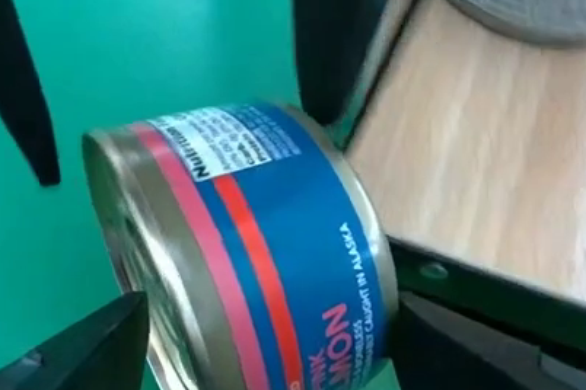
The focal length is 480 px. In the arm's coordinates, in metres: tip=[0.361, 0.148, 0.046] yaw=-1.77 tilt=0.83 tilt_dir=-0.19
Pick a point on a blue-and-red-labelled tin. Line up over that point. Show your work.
Blue-and-red-labelled tin: at (255, 291)
Where the gripper would land: (270, 316)
Offset right in the image ≈ -0.005 m
Offset up in the image ≈ -0.002 m
Image right, in the arm's axes = (cos(yaw), sin(yaw)) = (cos(-1.77), sin(-1.77)) = (-0.198, -0.980)
Image up, in the arm's axes = (-sin(yaw), cos(yaw)) = (0.980, -0.198)
Move = offset right × image right + offset up × image up = -0.005 × (-0.198, -0.980) + (-0.002) × (0.980, -0.198) = (-0.001, 0.005) m
New position = tip + move = (0.361, 0.148) + (-0.001, 0.005) = (0.360, 0.153) m
Length of the move = √((-0.001)² + 0.005²) = 0.005 m
Lined up already (within 0.02 m)? 0.005 < 0.02, so yes
